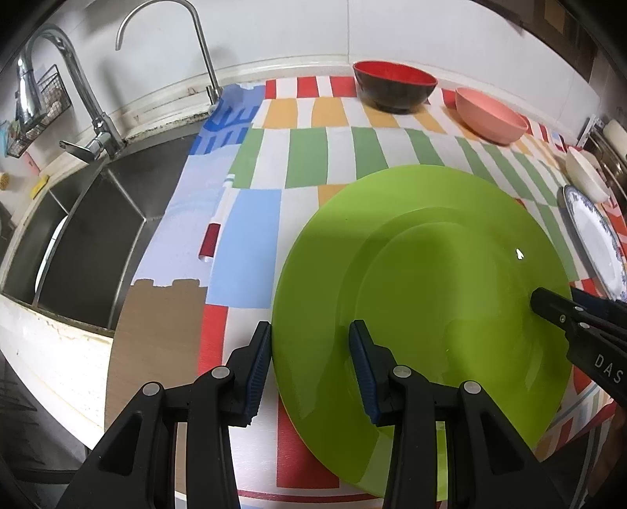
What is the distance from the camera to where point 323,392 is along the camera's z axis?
0.313ft

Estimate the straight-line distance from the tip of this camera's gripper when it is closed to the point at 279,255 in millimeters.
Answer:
55

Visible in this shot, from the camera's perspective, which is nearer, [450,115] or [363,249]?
[363,249]

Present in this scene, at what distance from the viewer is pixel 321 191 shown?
18.8 centimetres

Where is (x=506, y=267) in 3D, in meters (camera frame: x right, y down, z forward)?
(0.138, 0.001, 0.128)

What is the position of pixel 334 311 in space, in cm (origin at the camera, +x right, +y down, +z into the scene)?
(1.2, 2.2, 11.6)

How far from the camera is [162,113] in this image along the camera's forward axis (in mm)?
338

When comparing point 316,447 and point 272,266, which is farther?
point 272,266

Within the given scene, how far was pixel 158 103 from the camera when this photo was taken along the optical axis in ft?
1.060

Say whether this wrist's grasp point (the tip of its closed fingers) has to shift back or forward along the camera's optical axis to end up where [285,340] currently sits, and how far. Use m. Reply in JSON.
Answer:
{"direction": "back", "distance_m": 0.026}

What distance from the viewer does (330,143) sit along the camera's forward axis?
0.735 ft

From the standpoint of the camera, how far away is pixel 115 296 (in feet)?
1.203

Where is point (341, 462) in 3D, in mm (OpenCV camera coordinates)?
(13, 86, 78)

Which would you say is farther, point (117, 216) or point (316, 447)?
point (117, 216)

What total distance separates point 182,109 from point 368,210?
432 mm

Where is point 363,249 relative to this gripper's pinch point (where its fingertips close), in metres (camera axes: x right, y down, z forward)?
(0.030, -0.044, 0.002)

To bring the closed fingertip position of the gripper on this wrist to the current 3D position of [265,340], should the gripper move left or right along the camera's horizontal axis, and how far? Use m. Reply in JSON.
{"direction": "left", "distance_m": 0.019}

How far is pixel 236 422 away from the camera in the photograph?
0.065 meters

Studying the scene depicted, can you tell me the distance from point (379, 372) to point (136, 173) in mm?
507

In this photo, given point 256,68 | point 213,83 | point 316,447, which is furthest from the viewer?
point 256,68

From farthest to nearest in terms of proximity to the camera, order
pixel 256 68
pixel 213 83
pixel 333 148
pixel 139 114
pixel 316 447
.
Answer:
pixel 139 114 > pixel 256 68 > pixel 213 83 > pixel 333 148 > pixel 316 447

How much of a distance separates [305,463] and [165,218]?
235 millimetres

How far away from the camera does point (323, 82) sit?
0.299 metres

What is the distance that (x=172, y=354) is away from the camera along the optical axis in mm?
132

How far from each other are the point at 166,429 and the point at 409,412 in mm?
75

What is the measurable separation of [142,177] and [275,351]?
0.460 m

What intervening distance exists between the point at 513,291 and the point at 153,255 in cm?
28.5
